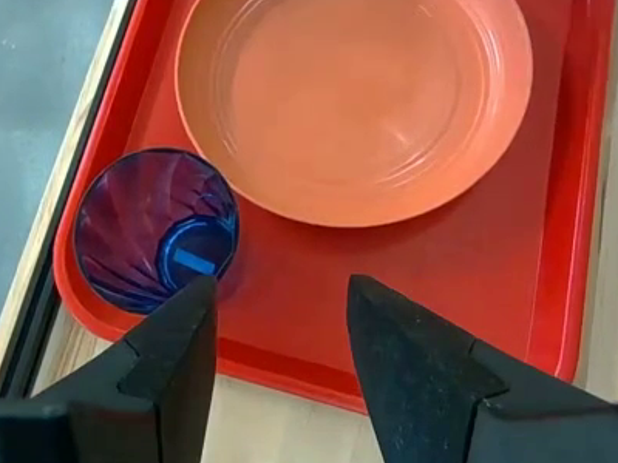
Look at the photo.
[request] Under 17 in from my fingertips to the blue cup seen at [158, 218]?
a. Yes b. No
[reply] a. Yes
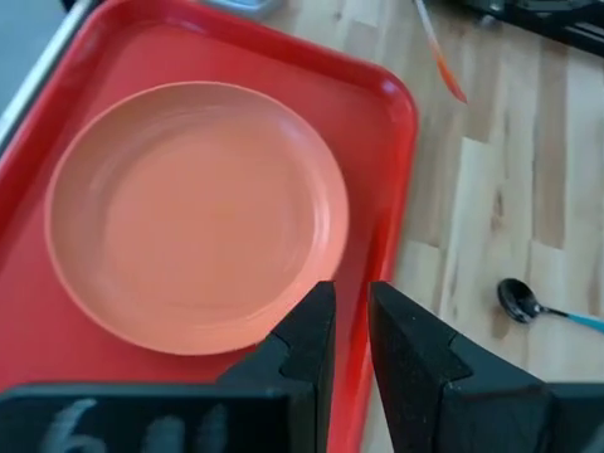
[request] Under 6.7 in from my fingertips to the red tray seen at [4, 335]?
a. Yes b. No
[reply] b. No
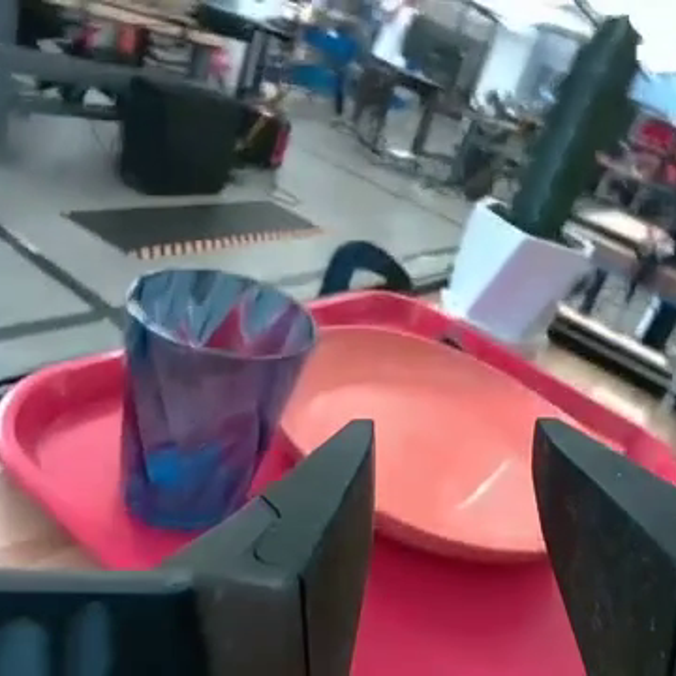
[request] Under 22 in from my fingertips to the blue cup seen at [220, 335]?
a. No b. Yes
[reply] b. Yes
